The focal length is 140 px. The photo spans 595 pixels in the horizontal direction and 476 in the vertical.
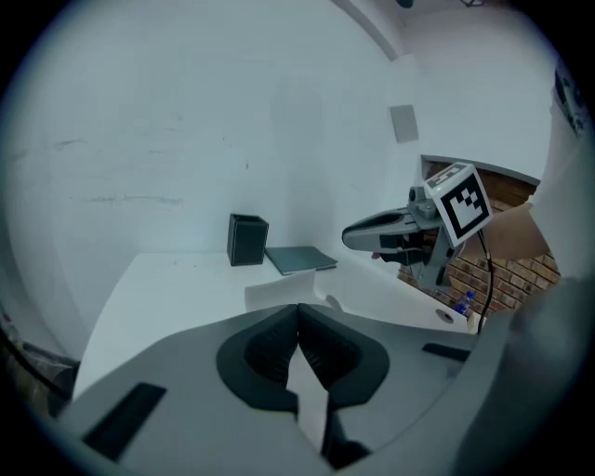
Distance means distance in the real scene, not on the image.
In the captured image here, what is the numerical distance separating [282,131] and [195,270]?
0.462m

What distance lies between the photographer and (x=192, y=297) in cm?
21.7

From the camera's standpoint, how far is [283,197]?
456 mm

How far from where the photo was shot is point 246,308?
0.239 meters

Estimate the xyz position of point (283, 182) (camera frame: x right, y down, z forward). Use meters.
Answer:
(-0.049, -0.178, 0.438)

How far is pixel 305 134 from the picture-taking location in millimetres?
417

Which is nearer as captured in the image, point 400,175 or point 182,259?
point 182,259

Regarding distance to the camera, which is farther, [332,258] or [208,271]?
[332,258]

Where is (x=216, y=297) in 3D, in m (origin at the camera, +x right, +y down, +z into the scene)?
(-0.159, 0.118, 0.237)

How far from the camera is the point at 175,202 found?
292 millimetres

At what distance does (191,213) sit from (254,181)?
0.654ft

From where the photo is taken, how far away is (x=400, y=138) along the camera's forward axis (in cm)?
69.6

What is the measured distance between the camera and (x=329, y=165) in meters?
0.510

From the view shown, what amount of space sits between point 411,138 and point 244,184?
3.386 ft

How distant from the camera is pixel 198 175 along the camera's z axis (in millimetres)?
305

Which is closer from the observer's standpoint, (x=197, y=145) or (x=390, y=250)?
(x=390, y=250)

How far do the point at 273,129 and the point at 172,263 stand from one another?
0.468 meters

